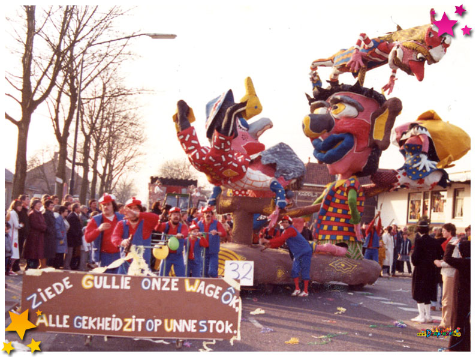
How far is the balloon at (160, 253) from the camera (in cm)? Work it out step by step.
Edge pixels: (152, 251), (169, 251)
True size: about 21.2 cm
Apparent size = 169 - 152 = 17 px
Focal length: about 540 px
Distance = focal length * true size / apparent size = 540 * 21.2 / 17 = 673.4 cm
